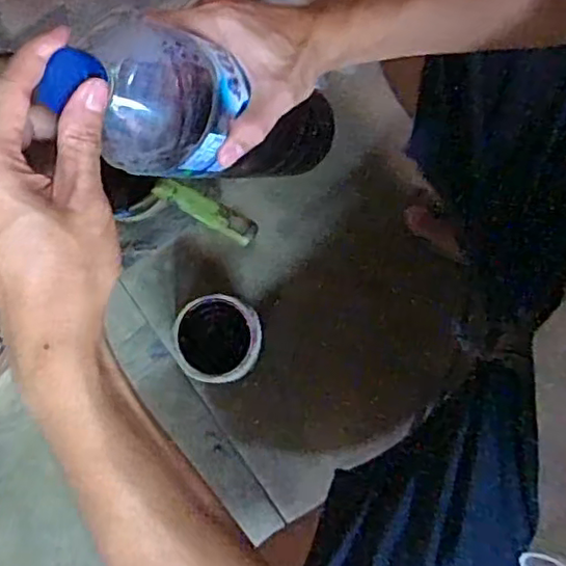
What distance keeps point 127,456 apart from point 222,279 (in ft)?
1.94

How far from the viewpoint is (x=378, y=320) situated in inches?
34.30

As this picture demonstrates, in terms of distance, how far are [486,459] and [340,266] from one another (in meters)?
0.32

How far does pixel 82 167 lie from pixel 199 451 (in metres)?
0.62

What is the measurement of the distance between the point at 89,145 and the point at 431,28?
0.856 ft

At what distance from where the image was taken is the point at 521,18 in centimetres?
42.7

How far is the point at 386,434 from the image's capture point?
2.853 ft

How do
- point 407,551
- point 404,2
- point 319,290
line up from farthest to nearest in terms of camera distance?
point 319,290, point 407,551, point 404,2

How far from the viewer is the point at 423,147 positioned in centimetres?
65.6

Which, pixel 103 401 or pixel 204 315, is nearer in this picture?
pixel 103 401

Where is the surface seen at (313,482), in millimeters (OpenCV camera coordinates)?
(34, 248, 855)

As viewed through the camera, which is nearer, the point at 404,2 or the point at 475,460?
the point at 404,2

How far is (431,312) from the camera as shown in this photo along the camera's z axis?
86.3cm

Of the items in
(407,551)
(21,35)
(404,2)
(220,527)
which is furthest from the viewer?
(21,35)

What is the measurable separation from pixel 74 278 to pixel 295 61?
21.7 cm

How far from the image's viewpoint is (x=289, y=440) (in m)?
0.86

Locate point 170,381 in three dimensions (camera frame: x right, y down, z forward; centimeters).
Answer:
(-14.9, 12.8, 85.1)

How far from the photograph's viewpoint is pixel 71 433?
0.28m

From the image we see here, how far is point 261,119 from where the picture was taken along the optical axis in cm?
39.6

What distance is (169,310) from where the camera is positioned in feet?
2.83

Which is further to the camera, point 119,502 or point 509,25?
point 509,25

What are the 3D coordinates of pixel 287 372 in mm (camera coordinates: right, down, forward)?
(3, 115, 871)

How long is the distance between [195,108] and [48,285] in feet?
0.45
